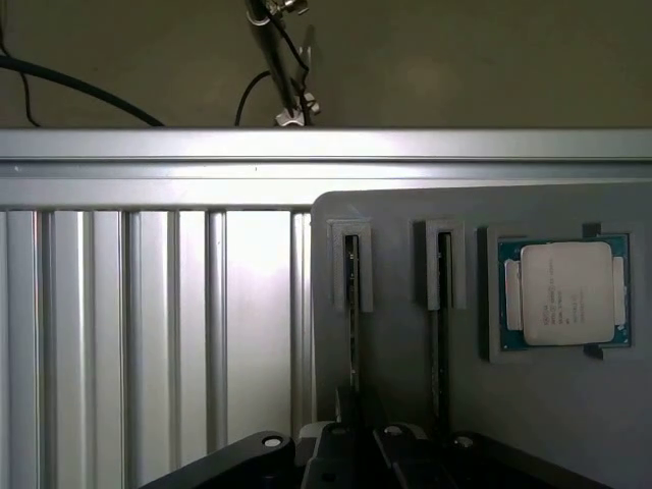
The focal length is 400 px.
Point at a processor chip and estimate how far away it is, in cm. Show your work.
Pixel: (565, 289)
Edges: (567, 241), (567, 344)
Size in the image = 344 - 241 = 103 px
Real size ≈ 4.2 cm
Depth = focal length · real size / size in the image = 400 · 4.2 / 103 = 16.3 cm
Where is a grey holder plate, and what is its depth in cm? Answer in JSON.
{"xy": [396, 337], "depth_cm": 17.5}
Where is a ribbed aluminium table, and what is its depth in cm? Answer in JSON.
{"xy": [153, 327], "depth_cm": 18.6}
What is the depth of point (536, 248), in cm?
16.3
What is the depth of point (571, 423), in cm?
17.6
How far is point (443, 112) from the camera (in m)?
1.018
